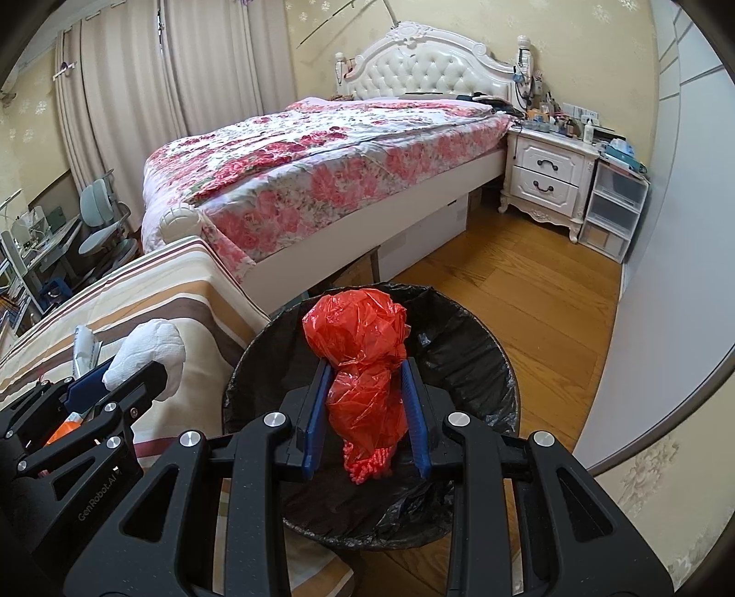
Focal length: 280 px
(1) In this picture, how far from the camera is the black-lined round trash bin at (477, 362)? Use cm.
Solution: 25.4 cm
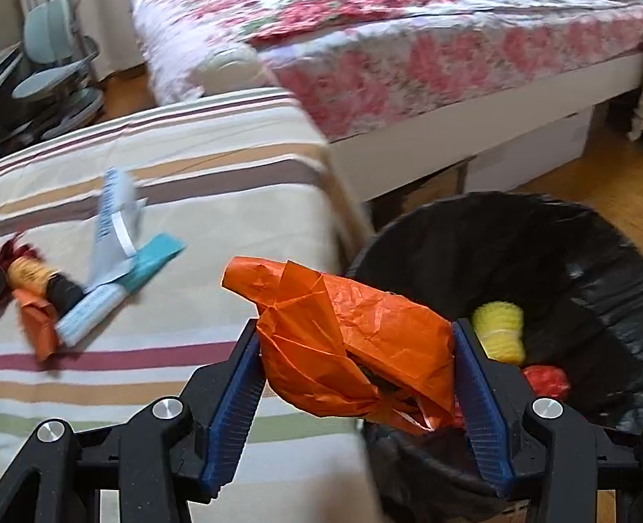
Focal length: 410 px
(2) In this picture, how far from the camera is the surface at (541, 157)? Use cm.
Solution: 116.8 cm
